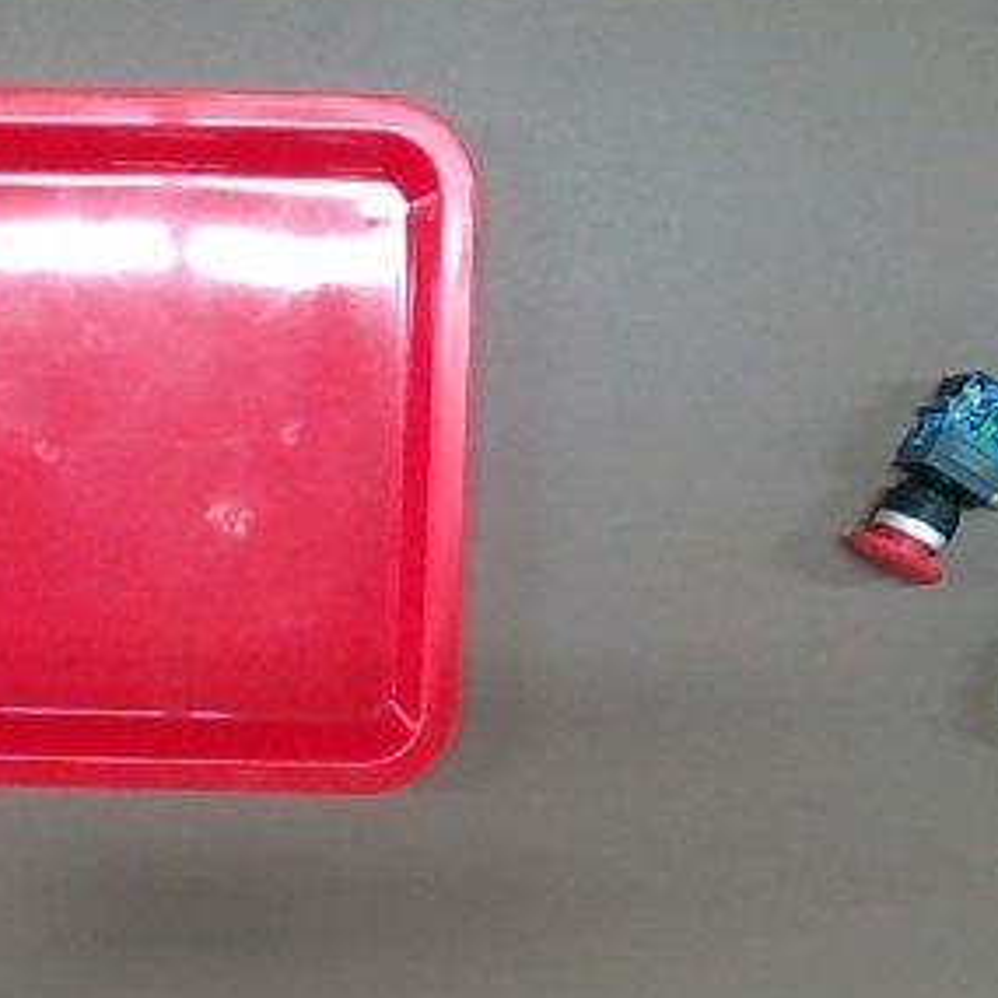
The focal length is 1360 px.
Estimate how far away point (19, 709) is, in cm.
56.6
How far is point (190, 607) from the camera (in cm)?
55.7
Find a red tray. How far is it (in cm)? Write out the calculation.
Pixel: (33, 414)
Endpoints: (18, 781), (31, 91)
Size in the image = √((31 - 18)² + (781 - 91)²) = 690 px
Physical size ≈ 26.0 cm
Distance from the camera = focal length · physical size / size in the image = 1360 · 26.0 / 690 = 51.2 cm
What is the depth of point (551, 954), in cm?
58.6
